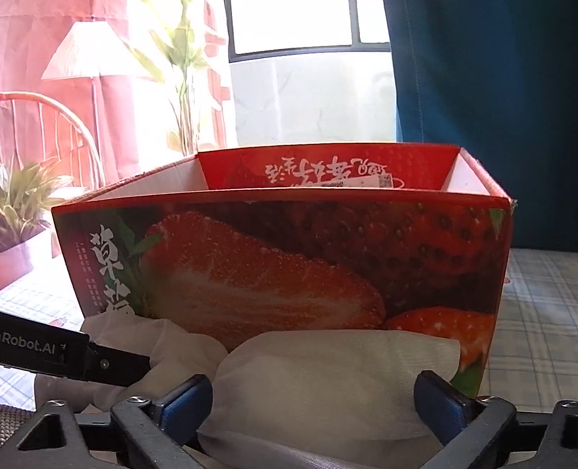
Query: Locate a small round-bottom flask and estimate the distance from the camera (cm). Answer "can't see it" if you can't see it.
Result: can't see it
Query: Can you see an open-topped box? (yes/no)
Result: yes
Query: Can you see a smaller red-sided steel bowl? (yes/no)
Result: no
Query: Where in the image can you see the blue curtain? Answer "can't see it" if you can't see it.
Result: 481,43
